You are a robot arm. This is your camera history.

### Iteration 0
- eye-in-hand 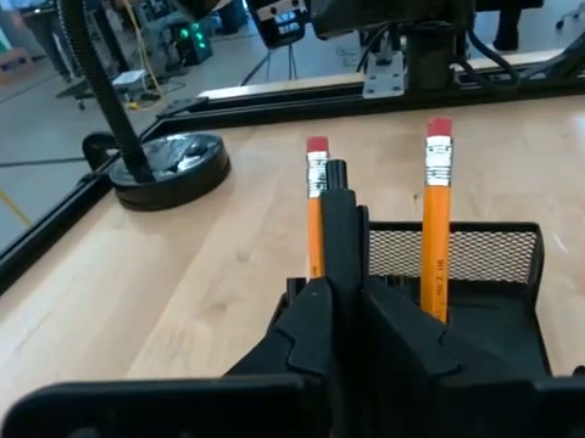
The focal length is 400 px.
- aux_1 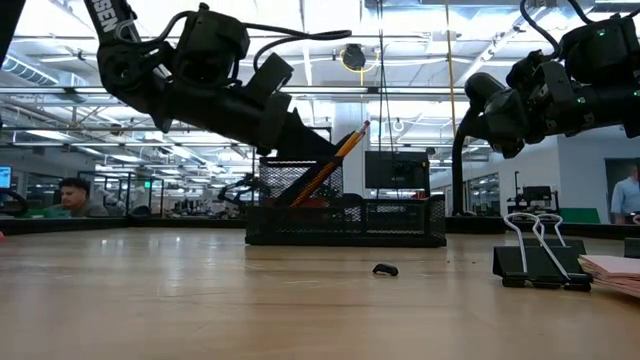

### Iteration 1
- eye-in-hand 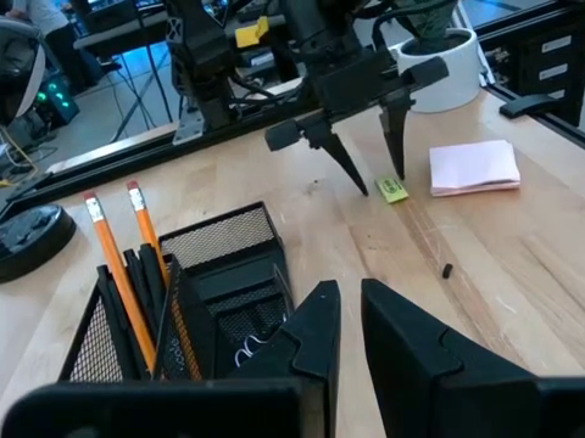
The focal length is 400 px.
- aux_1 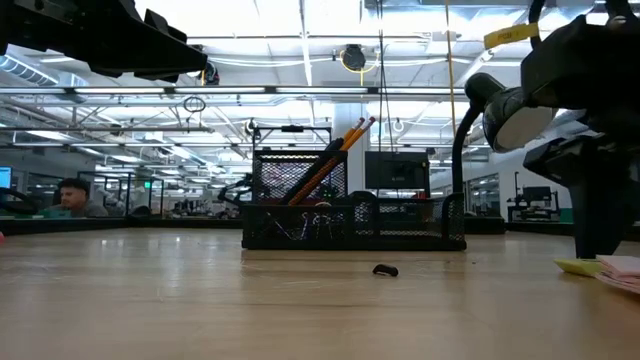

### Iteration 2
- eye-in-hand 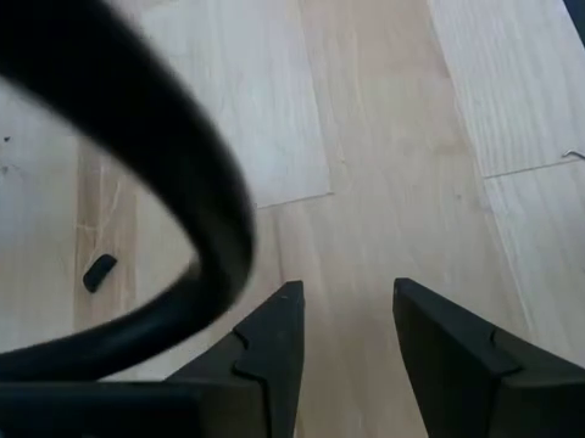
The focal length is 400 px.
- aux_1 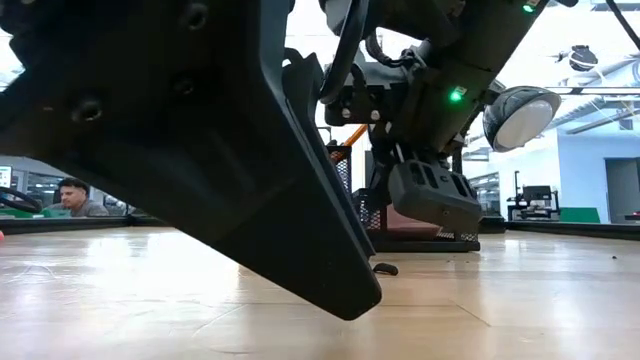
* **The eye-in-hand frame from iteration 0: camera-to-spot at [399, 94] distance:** 0.47 m
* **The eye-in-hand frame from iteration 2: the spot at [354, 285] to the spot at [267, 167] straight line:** 0.05 m
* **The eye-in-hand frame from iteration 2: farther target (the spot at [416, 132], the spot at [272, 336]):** the spot at [416, 132]
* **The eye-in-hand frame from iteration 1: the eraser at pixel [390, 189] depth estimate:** 0.40 m
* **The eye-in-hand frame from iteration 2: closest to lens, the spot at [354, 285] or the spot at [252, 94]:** the spot at [354, 285]
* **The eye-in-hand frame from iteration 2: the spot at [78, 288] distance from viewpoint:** 0.14 m
